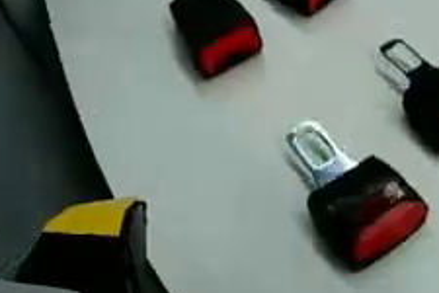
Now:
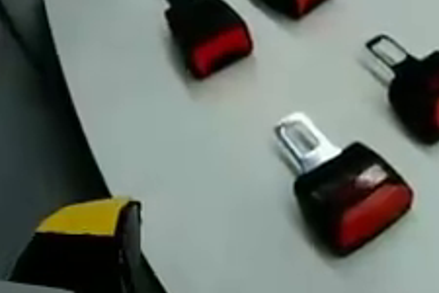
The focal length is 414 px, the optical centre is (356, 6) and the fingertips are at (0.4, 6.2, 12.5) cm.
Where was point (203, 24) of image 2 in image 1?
[211, 20]
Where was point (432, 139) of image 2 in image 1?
out of view
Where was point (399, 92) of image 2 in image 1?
[414, 102]
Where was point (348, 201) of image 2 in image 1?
[364, 218]
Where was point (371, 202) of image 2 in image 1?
[387, 219]
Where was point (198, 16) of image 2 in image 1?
[204, 10]
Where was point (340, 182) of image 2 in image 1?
[356, 197]
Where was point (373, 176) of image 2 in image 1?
[390, 193]
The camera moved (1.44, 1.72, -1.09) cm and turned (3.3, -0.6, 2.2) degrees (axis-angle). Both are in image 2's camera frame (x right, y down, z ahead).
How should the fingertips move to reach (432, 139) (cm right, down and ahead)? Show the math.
Match in image 1: out of view, so can't triangulate
Depth ≈ 24.7 cm
Right of the camera ≈ 4.7 cm
Down from the camera ≈ 8.3 cm
From the fingertips = (right, down, depth) − fingertips = (4.7, 8.3, 24.7) − (0.4, 6.2, 12.5) = (4.3, 2.1, 12.2) cm
Would closing now pinch that exact spot? no
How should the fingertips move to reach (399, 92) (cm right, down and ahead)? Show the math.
Match in image 1: (414, 102)
Lens distortion: small
Corrected for the turn = (414, 102) rotated by (-3.3, 0.6, -2.2) degrees = (424, 125)
Disparity in y = 125 − 92 = 33 px
Pixels from centre = 125 − 6 = 119 px
Depth = (focal length × move down − pixels from centre × move ahead) ÷ disparity = (414 × 1.72 − 119 × (-1.09)) ÷ 33 = (712.08 − (-129.71)) ÷ 33 = 841.79 ÷ 33 = 25.5 cm
Right of the camera = (x − centre x) × depth ÷ focal length = (399 − 356) × 25.5 ÷ 414 = 2.6 cm
Down from the camera = (y − centre y) × depth ÷ focal length = (92 − 6) × 25.5 ÷ 414 = 5.3 cm
From the fingertips = (right, down, depth) − fingertips = (2.6, 5.3, 25.5) − (0.4, 6.2, 12.5) = (2.2, -0.9, 13.0) cm
Would closing now pinch that exact spot? no
